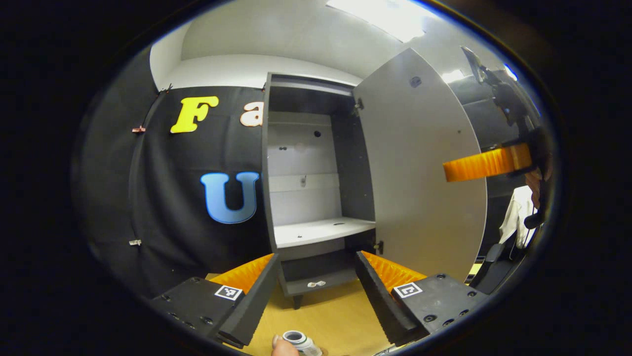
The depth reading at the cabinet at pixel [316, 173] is 75 centimeters.
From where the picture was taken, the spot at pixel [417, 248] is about 34 centimeters away.
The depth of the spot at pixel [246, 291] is 7 centimeters.
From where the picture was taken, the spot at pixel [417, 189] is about 35 centimeters away.
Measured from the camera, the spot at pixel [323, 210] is 74 centimeters away.
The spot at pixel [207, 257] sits 63 centimeters from the camera.
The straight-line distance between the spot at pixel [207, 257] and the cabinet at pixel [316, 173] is 82 centimeters.
